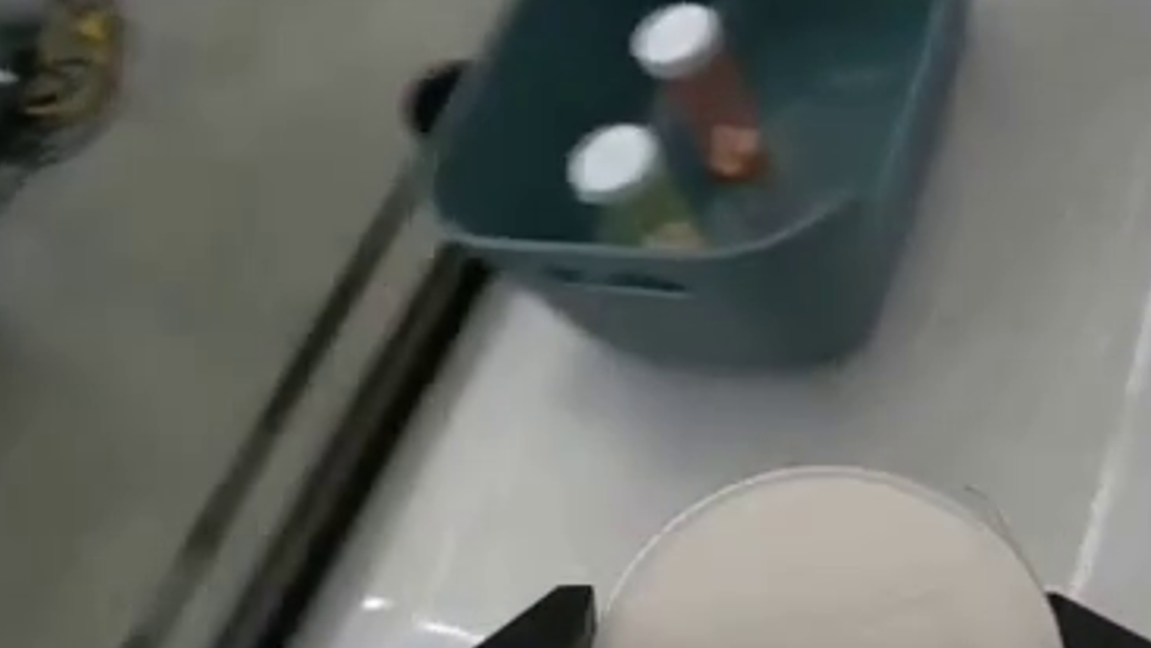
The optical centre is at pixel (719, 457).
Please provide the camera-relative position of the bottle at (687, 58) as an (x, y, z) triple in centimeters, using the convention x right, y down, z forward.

-1.0, -12.7, 32.4

